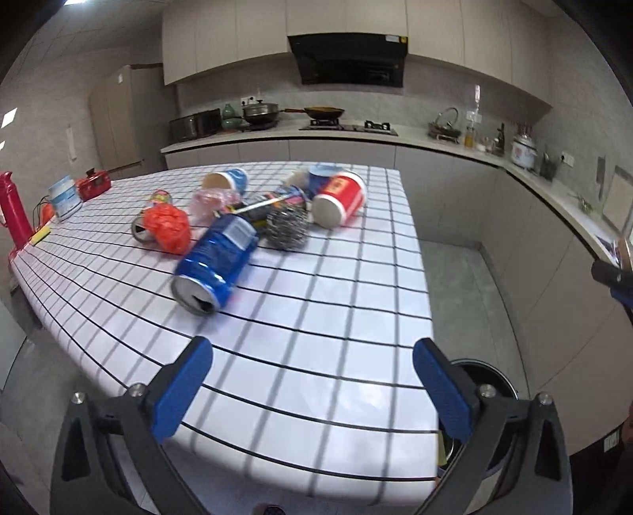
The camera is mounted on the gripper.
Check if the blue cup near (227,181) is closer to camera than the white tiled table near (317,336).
No
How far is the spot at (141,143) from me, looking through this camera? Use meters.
1.676 meters
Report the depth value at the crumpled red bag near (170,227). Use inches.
11.7 inches
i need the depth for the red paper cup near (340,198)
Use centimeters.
32.3 centimeters
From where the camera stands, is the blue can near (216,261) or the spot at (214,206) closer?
The blue can near (216,261)
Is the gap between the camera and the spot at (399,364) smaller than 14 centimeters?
No
